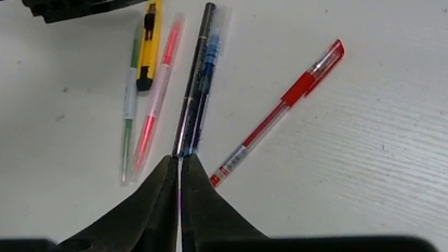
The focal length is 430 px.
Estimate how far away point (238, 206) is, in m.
0.311
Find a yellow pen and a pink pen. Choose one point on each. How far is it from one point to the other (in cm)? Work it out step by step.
Yellow pen: at (154, 10), depth ~ 39.5 cm
Pink pen: at (161, 83), depth ~ 36.5 cm
Offset across the image ~ 7.0 cm
Depth offset = 39.5 - 36.5 = 3.0 cm
Total distance = sqrt(offset across the image**2 + depth offset**2) = sqrt(7.0**2 + 3.0**2) = 7.6 cm
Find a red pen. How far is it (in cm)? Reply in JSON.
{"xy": [300, 89], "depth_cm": 32.9}
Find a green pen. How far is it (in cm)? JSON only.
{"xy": [130, 98], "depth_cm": 36.6}
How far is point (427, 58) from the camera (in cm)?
31.1
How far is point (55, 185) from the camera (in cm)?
36.2
